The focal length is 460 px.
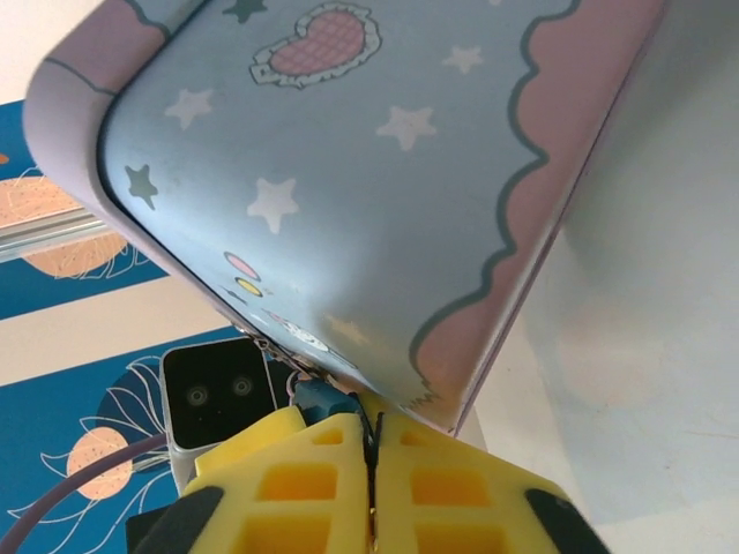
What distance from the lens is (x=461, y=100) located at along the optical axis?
6.3 cm

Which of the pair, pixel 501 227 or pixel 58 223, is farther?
pixel 58 223

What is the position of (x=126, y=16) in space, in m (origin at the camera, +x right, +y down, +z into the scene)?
(-0.036, -0.039, 0.067)

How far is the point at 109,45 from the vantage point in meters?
0.066

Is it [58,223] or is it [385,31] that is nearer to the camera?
[385,31]

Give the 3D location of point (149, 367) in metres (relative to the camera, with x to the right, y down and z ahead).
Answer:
(-0.344, 0.143, 0.713)

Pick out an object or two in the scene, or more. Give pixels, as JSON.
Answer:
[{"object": "tin box", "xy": [381, 173]}, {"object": "key", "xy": [372, 496]}]

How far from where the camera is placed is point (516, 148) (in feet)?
0.200

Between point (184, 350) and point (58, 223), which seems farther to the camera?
point (58, 223)

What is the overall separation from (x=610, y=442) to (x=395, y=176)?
229 mm

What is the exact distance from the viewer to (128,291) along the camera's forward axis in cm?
74.2

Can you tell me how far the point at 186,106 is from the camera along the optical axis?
0.064 m

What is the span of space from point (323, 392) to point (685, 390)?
0.440 ft

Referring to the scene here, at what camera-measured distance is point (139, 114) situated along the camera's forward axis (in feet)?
0.213

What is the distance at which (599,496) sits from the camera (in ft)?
0.856

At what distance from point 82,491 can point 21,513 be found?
9.5cm

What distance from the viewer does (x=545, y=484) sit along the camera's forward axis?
0.065 m

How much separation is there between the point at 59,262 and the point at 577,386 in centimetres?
81.7
